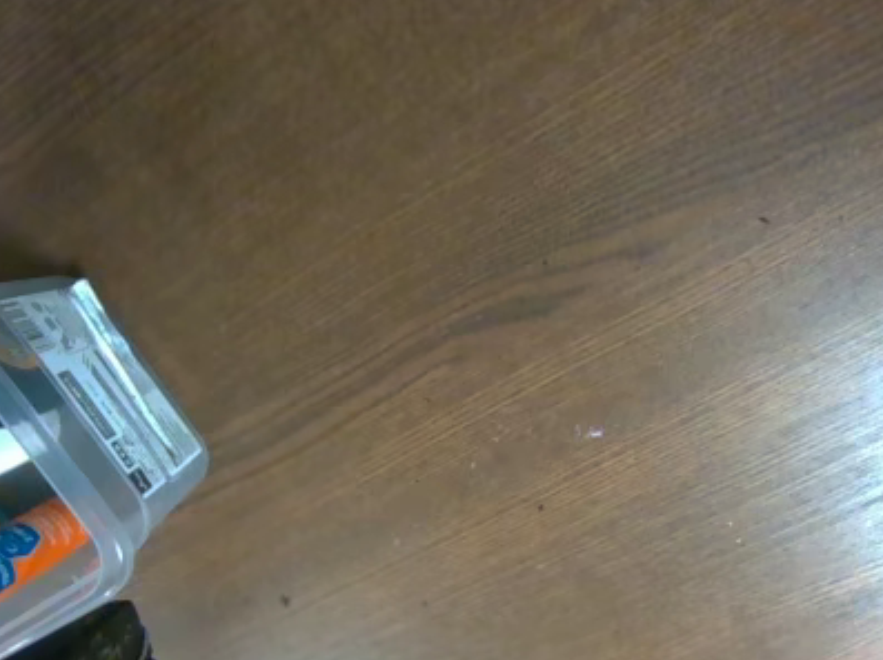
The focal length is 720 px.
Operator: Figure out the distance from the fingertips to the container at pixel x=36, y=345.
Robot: 24.6 centimeters
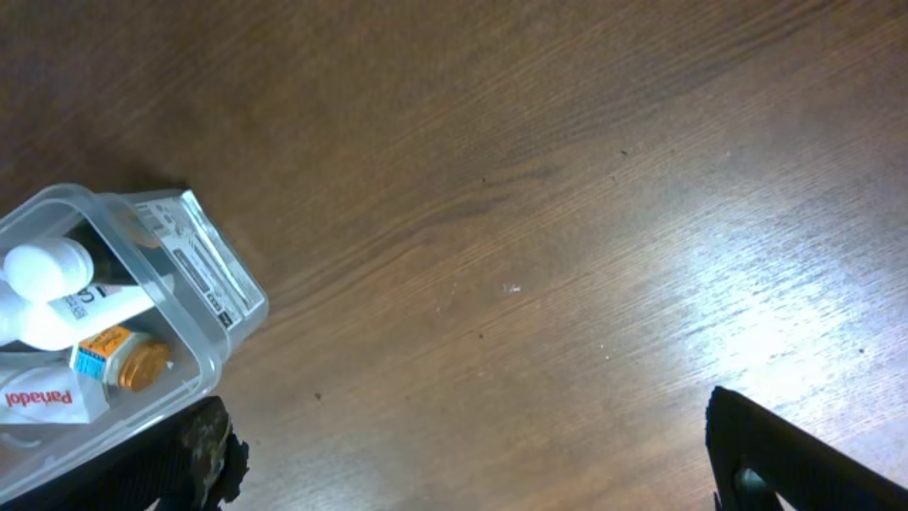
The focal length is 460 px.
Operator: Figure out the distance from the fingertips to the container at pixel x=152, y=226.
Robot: 24.7 centimeters
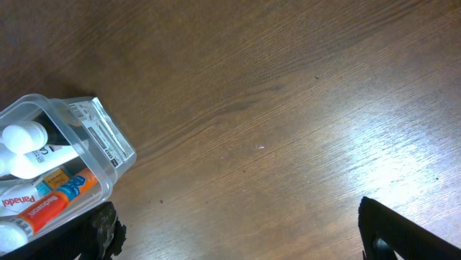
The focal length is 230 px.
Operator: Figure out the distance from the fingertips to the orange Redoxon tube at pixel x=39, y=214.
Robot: 27.2 centimeters
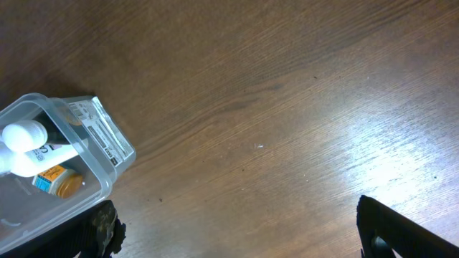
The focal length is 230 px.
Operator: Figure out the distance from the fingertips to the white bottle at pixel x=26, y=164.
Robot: 26.7 centimeters
